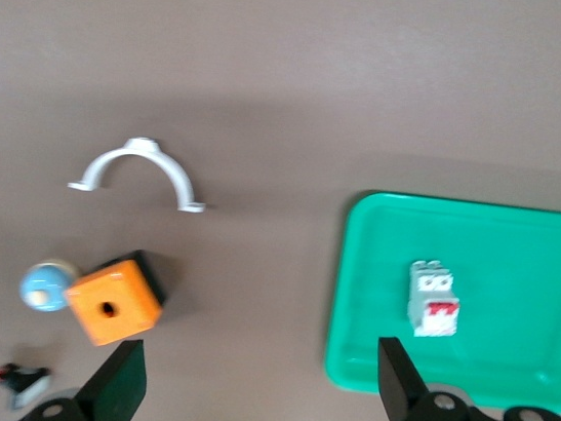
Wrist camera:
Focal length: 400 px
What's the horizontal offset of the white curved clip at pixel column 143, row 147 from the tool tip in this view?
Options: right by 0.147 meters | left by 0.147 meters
left by 0.147 meters
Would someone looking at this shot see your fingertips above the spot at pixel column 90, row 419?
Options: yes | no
yes
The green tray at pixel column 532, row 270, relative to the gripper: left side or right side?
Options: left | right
right
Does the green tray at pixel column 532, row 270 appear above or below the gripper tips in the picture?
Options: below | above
above
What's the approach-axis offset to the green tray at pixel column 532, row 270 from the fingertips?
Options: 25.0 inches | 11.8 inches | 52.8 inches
11.8 inches
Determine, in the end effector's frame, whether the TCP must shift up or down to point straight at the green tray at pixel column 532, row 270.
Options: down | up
down
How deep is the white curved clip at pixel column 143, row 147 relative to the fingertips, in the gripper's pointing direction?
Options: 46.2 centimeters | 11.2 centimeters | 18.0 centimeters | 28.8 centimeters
28.8 centimeters
